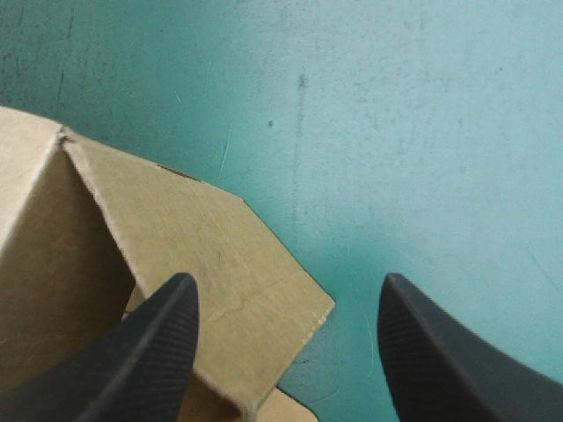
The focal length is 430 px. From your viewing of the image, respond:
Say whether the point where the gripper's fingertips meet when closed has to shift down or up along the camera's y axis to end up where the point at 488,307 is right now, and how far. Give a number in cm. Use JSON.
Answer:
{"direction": "down", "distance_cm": 4.2}

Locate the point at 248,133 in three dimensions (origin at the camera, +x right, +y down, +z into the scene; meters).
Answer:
(-0.024, -0.043, 0.320)

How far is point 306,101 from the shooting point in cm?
31.5

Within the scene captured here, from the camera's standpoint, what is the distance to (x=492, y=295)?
28.0cm

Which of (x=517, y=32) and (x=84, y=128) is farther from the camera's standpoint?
(x=84, y=128)

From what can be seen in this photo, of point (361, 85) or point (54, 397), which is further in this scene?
point (361, 85)

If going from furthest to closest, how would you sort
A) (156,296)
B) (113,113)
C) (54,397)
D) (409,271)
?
(113,113)
(409,271)
(156,296)
(54,397)

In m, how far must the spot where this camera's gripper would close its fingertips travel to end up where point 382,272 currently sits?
0.185

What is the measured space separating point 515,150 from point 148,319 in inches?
10.67

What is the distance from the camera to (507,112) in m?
0.290

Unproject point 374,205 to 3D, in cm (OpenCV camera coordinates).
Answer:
(6.4, 1.0, 29.8)

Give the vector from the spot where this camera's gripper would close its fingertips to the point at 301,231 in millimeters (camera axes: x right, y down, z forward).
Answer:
(13, -3, 183)

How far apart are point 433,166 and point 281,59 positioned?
0.436 ft

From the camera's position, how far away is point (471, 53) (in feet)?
0.976

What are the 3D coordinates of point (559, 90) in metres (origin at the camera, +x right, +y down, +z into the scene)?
(0.182, -0.066, 0.285)

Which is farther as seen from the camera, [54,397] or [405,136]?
[405,136]

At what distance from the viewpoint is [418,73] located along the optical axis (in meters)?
0.302

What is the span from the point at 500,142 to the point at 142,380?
0.908 feet

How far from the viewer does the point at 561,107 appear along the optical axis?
284mm

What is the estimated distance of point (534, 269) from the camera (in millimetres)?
277

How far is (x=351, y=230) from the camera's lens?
29.9 cm

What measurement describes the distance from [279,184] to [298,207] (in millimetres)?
22

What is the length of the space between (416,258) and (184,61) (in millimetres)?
223

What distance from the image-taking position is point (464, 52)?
29.8 centimetres

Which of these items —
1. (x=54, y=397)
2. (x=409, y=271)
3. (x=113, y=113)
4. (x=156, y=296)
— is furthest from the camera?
(x=113, y=113)

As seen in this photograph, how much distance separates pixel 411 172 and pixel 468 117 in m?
0.053

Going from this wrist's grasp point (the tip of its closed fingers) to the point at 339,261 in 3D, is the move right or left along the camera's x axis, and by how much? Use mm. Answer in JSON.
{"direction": "right", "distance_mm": 39}
